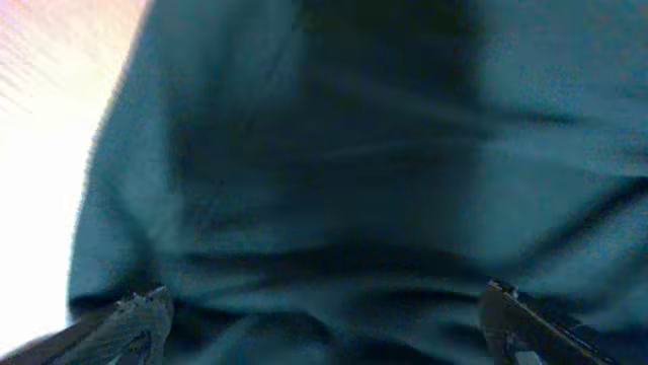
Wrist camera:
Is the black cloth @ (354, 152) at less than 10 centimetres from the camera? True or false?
false
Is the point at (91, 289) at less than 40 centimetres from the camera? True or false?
true
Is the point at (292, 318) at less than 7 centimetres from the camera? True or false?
false
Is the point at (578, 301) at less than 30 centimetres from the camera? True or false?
true
